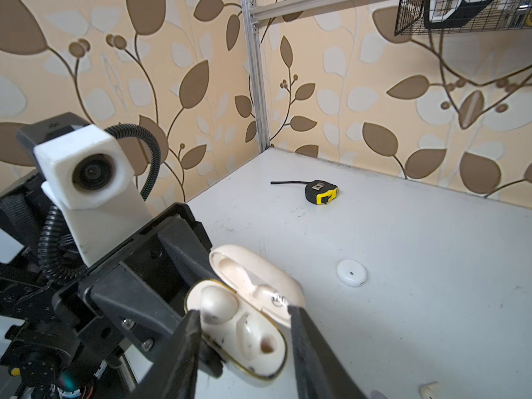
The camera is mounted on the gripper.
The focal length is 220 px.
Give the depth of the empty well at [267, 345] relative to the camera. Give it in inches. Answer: Around 3.9 in
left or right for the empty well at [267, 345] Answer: Right
